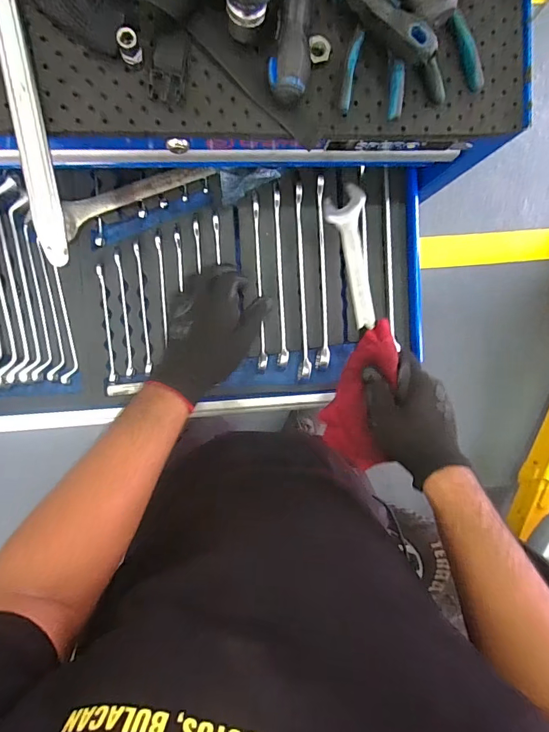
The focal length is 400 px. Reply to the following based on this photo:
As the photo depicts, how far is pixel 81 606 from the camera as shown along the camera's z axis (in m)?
0.31

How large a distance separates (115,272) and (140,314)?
0.06 m

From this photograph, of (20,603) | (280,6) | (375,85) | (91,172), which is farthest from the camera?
(91,172)

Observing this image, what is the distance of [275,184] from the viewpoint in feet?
1.69

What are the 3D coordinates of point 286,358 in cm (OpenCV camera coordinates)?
(1.6, -1.0, 52.8)

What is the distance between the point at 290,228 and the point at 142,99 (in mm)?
227

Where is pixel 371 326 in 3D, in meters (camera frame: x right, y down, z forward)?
(0.105, -0.042, 0.430)

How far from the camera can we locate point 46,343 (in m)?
0.50

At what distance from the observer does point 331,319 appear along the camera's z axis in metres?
0.54

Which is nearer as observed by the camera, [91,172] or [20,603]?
[20,603]

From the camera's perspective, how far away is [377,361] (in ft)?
1.36

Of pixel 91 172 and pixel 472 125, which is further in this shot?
pixel 91 172

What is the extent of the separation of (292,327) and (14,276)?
1.157 ft

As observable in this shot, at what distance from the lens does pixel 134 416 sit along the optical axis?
0.38 m

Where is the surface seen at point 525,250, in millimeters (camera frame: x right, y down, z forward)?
(843, -388, 1342)

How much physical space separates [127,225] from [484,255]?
123.8cm

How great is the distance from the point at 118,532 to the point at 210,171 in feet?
1.40

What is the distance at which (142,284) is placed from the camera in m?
0.51

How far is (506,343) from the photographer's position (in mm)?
1420

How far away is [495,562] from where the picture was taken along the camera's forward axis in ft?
1.12

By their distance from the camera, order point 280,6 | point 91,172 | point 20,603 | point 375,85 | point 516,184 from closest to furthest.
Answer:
point 20,603
point 280,6
point 375,85
point 91,172
point 516,184

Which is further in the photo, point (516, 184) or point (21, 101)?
point (516, 184)

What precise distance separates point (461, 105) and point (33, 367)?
1.830 feet
